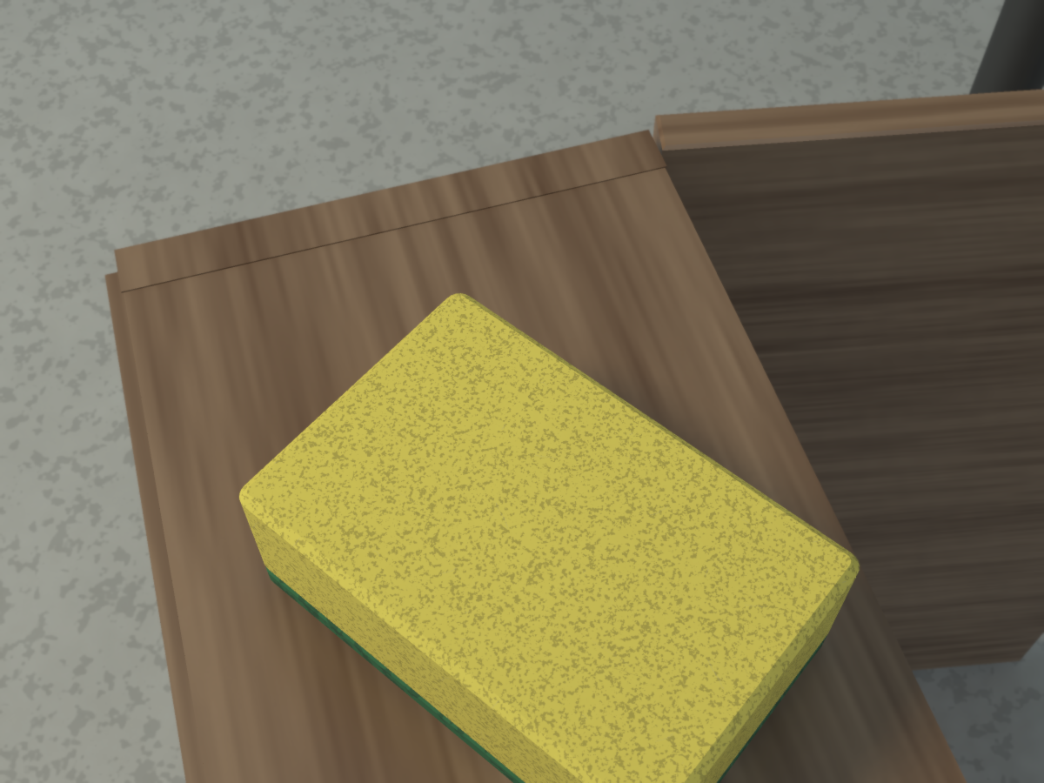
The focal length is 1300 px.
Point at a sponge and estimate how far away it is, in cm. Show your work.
Position in the image: (545, 560)
Endpoints: (432, 714), (637, 410)
Span in pixels = √((637 - 432)² + (714 - 410)²) = 367 px
True span ≈ 7.7 cm
Distance = focal length × true span / span in pixels = 1300 × 7.7 / 367 = 27.3 cm
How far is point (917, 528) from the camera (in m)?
0.587
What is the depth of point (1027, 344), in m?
0.467
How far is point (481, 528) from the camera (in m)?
0.257
